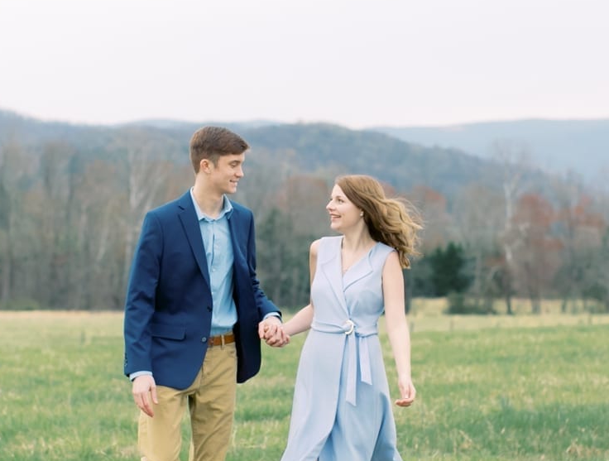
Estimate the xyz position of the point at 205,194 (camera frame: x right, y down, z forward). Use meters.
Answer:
(-0.59, -0.22, 6.66)

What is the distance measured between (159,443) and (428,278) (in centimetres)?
6817

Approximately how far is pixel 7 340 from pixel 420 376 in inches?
780

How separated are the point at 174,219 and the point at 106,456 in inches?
210

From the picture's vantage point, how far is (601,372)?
19467mm

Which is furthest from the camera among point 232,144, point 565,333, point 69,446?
point 565,333

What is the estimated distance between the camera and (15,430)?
43.0 feet

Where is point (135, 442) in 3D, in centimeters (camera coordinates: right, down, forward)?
(-187, 234, 1213)

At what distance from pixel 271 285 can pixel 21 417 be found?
59.4 metres

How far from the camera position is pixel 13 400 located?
54.0 feet

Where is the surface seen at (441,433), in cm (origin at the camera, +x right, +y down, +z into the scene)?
(158, 235, 1284)

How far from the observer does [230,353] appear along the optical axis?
6.85 meters

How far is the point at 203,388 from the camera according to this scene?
6.73 m

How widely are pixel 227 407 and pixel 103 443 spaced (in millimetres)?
5634

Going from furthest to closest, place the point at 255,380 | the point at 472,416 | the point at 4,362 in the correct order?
the point at 4,362 > the point at 255,380 > the point at 472,416

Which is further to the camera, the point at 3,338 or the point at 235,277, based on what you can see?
the point at 3,338

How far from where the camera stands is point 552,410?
46.7 feet

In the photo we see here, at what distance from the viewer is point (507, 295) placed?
74467 millimetres

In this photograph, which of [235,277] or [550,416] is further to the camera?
[550,416]

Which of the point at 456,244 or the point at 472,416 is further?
the point at 456,244

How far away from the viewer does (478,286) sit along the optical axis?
76.8 metres

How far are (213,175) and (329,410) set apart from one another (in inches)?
61.0

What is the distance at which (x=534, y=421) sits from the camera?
1333cm
